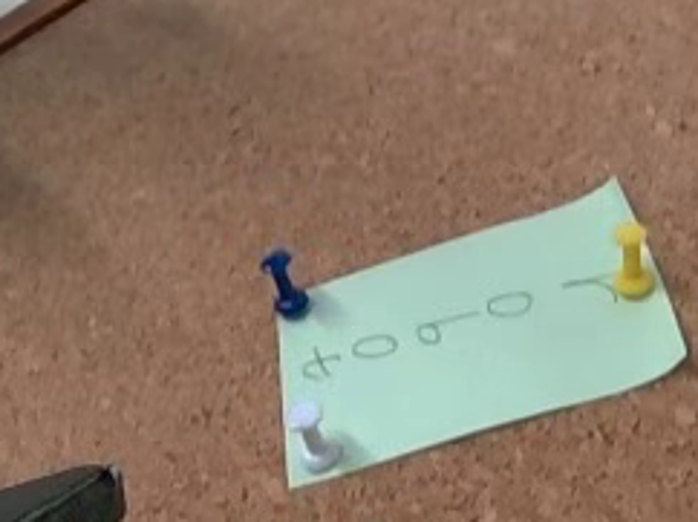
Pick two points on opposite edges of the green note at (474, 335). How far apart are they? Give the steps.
Real size ≈ 6.6 cm
Edges: (283, 403), (609, 288)
Size in the image = sqrt((609 - 283)^2 + (403 - 288)^2) = 346 px
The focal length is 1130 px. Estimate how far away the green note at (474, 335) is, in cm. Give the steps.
Distance = focal length * real size / size in the image = 1130 * 6.6 / 346 = 21.6 cm
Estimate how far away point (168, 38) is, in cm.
32.8
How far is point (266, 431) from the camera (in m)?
0.22
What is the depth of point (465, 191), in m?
0.24
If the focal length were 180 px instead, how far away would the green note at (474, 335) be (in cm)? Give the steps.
Distance = focal length * real size / size in the image = 180 * 6.6 / 346 = 3.4 cm
